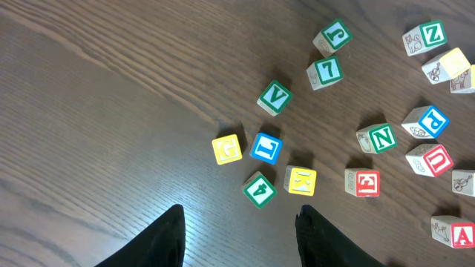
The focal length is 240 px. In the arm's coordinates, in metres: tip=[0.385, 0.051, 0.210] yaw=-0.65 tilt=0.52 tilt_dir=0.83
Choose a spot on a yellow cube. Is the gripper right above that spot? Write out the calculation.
Yellow cube: at (226, 148)
Where the gripper would land: (229, 169)
Gap right in the image ≈ -0.004 m
Gap up in the image ≈ 0.027 m
Image right, in the arm's axes = (cos(yaw), sin(yaw)) = (cos(-0.65), sin(-0.65)) = (0.796, -0.605)
Image up, in the arm's axes = (-sin(yaw), cos(yaw)) = (0.605, 0.796)
Move = gap right × image right + gap up × image up = -0.004 × (0.796, -0.605) + 0.027 × (0.605, 0.796) = (0.013, 0.024) m
Goal = tip + move = (0.385, 0.051) + (0.013, 0.024) = (0.398, 0.075) m
Length of the move = √(0.013² + 0.024²) = 0.027 m
Lined up (within 0.02 m)? 0.027 ≥ 0.02, so no
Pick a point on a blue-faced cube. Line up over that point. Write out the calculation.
Blue-faced cube: at (426, 122)
Where the gripper would land: (229, 169)
Gap right in the image ≈ 0.238 m
Gap up in the image ≈ 0.060 m
Image right, in the arm's axes = (cos(yaw), sin(yaw)) = (cos(-0.65), sin(-0.65)) = (0.796, -0.605)
Image up, in the arm's axes = (-sin(yaw), cos(yaw)) = (0.605, 0.796)
Move = gap right × image right + gap up × image up = 0.238 × (0.796, -0.605) + 0.060 × (0.605, 0.796) = (0.226, -0.096) m
Goal = tip + move = (0.385, 0.051) + (0.226, -0.096) = (0.611, -0.045) m
Length of the move = √(0.226² + (-0.096)²) = 0.246 m
Lined up already (within 0.02 m)? 0.246 ≥ 0.02, so no
